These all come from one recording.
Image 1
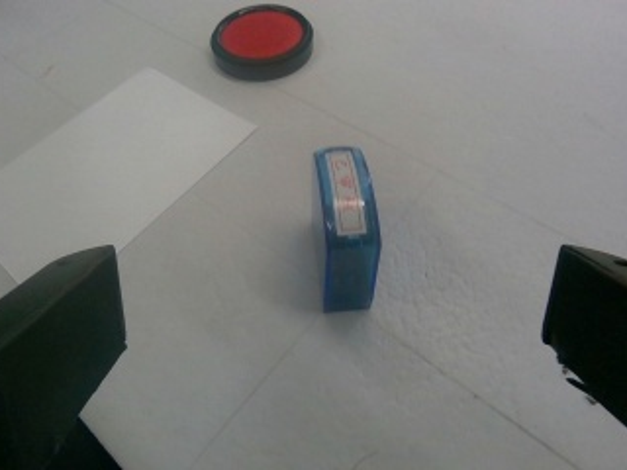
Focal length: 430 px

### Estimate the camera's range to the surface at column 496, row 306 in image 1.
19.0 centimeters.

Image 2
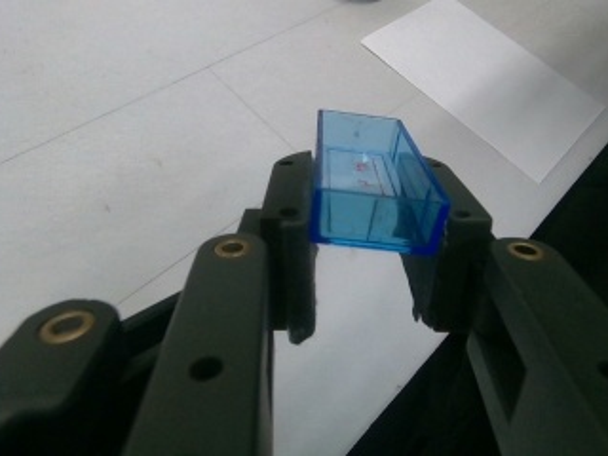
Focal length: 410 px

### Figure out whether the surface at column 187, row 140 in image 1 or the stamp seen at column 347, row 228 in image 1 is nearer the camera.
The stamp seen at column 347, row 228 in image 1.

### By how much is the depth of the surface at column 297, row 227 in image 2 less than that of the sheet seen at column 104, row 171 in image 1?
15.4 centimeters.

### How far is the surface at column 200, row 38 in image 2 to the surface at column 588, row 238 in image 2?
26.5 centimeters.

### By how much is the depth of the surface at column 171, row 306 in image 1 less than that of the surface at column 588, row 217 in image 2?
4.8 centimeters.

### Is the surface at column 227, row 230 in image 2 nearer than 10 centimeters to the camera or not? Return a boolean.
False

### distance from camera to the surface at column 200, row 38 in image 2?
25.9 centimeters.

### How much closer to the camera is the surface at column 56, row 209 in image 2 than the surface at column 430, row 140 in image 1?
5.1 centimeters.

